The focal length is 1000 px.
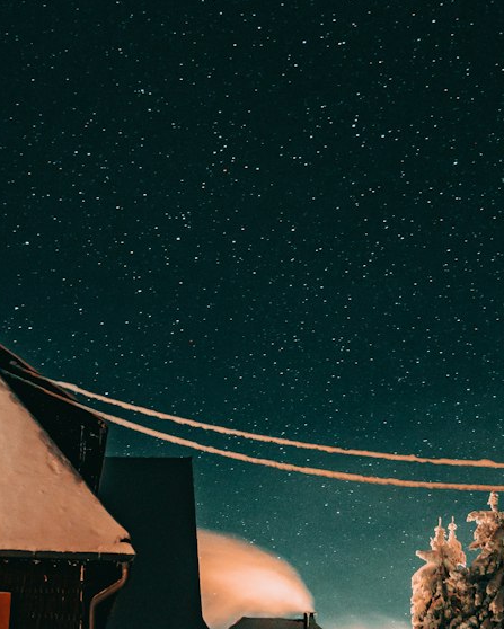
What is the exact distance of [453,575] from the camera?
53.0m

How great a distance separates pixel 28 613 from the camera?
13353 mm

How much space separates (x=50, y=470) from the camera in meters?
14.3

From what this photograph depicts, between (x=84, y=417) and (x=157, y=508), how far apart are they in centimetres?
619

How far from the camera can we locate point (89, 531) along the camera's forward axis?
44.7ft

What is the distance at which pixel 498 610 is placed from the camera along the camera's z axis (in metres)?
48.7

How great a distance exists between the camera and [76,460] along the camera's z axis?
2032 centimetres

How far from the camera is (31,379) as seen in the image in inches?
744

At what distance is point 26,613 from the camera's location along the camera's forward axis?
13339mm

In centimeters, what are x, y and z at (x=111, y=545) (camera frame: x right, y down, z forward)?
(-193, 317, 1351)

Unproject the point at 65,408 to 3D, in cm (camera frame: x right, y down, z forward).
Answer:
(-375, 193, 2025)

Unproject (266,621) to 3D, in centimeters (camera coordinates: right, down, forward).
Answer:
(80, 1688, 5344)

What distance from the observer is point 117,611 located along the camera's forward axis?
22.8 meters

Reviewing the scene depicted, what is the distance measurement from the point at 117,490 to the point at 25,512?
12893mm
